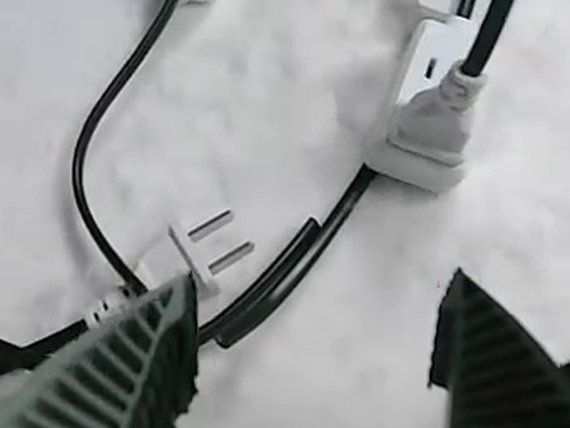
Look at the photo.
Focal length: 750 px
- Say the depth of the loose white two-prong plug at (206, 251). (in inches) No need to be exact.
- approximately 9 in
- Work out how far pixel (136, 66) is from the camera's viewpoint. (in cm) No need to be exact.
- approximately 26 cm
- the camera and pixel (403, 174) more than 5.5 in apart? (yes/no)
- yes
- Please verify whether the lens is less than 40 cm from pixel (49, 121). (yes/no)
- yes
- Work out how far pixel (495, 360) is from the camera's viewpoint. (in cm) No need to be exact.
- approximately 10 cm
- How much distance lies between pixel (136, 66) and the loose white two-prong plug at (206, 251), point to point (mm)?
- approximately 75 mm
